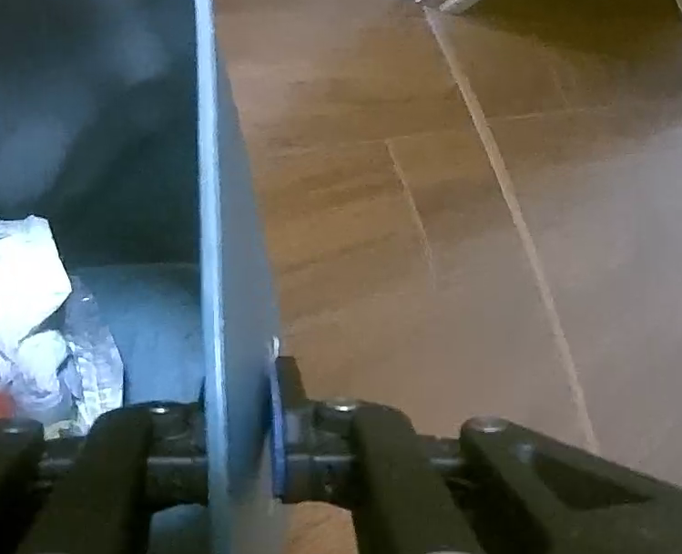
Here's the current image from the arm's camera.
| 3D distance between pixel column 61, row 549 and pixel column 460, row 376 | 68.6 centimeters |
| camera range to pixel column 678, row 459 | 98.0 centimeters |
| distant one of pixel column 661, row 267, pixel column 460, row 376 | pixel column 661, row 267 |
